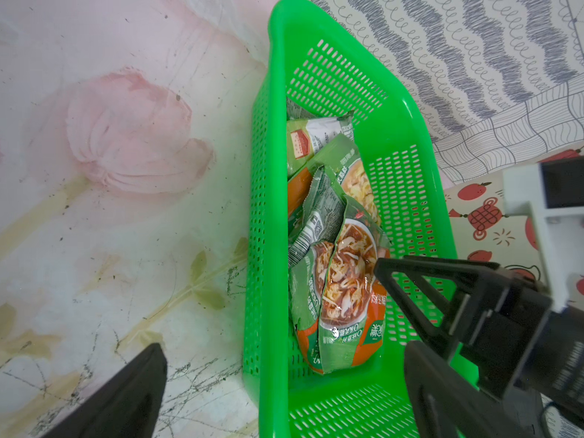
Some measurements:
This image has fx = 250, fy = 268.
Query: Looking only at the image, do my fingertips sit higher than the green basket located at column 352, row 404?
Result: Yes.
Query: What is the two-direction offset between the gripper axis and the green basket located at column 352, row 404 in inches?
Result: 2.5 right, 6.7 down
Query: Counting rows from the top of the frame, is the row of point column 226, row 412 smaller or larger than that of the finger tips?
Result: Larger.
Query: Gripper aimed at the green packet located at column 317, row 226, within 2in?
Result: Yes.
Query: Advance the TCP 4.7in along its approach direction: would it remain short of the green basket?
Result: No.
